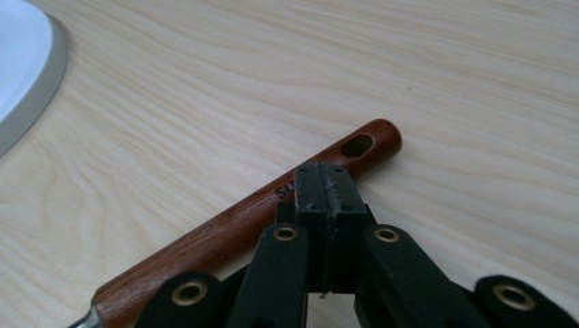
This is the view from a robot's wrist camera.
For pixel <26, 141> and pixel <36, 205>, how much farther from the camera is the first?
22 millimeters.
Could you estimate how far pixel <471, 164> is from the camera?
125 millimeters.
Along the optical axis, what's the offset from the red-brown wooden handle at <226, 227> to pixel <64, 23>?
124 millimeters.
